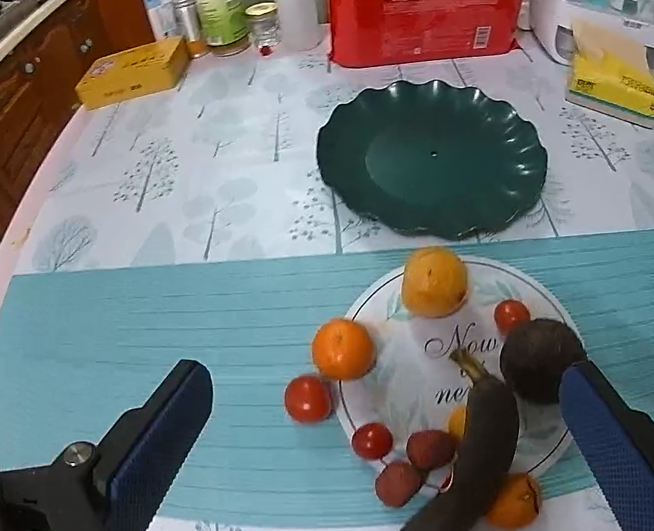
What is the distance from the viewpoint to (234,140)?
499 millimetres

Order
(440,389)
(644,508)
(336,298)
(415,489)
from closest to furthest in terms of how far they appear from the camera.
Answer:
(644,508) → (415,489) → (440,389) → (336,298)

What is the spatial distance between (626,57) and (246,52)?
59.1 centimetres

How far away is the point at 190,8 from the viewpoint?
58.2 centimetres

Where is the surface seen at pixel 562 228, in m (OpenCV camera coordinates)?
(0.229, -0.035, 0.369)

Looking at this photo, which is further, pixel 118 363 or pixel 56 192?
pixel 56 192

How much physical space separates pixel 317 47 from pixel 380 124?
0.25 m

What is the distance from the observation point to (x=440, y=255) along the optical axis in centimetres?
31.5

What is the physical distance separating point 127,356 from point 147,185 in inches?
8.54

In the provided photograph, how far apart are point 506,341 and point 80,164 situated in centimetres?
57.4

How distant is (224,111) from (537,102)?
1.381 feet

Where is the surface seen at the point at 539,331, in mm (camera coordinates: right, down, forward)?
(143, 46, 262)

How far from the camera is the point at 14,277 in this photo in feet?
1.38

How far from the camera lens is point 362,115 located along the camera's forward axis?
47.2 cm

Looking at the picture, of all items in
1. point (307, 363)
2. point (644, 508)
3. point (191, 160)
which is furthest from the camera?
point (191, 160)

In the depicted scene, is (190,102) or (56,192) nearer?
(56,192)

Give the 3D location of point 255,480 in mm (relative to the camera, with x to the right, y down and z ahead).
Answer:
(-56, 156, 280)

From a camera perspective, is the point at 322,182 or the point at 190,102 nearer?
the point at 322,182

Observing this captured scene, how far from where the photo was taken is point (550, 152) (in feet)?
1.41

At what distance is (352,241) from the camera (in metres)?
0.39

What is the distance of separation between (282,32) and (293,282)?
1.475ft

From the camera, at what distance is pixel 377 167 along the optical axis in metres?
0.43

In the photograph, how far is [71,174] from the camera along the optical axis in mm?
514
